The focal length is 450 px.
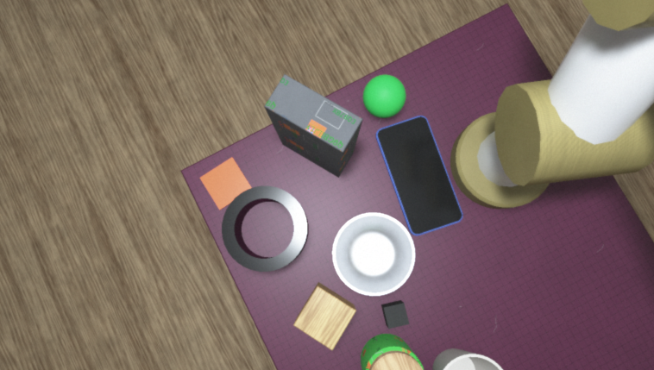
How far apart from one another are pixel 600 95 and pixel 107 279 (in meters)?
1.266

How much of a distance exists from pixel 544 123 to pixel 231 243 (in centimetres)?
37.1

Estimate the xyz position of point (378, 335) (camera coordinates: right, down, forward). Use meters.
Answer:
(0.066, 0.196, 0.577)

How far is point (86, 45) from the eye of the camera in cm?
132.6

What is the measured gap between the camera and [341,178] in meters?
0.614

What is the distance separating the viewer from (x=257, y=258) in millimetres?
554

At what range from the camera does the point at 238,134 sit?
1290 mm

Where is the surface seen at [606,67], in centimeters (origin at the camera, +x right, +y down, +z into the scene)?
(19.7, -8.3, 32.3)

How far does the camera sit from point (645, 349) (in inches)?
23.06

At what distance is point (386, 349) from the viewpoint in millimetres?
510

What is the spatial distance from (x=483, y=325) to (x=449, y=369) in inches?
2.87

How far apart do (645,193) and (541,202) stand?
0.885 metres

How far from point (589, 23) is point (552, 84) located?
0.066m

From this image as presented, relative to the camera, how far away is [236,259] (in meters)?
0.554

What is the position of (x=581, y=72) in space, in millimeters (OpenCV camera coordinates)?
(191, -85, 343)

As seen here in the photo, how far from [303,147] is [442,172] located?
7.79 inches

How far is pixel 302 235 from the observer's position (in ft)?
1.828

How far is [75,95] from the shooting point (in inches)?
51.44
